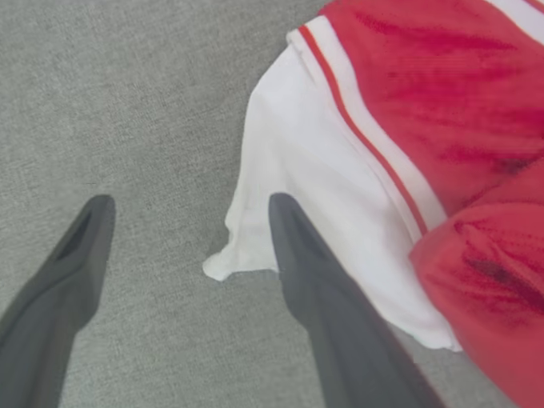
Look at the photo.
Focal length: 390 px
Pixel x=311, y=395 lies at roughly 199mm from the camera.
Checking pixel x=520, y=354 against pixel x=521, y=0, the one with less depth is pixel x=520, y=354.
The actual distance between the white sleeve at pixel x=305, y=174 and pixel x=311, y=395 is close to 108mm.
The range from the camera to the white sleeve at pixel x=305, y=174 is 184mm.
In camera coordinates, pixel x=130, y=98 has a depth of 191mm.
The photo places pixel x=93, y=302 at a depth of 81mm.
The camera sees pixel x=14, y=333 at a depth of 60mm.
Pixel x=537, y=222 sits 158mm from the camera.
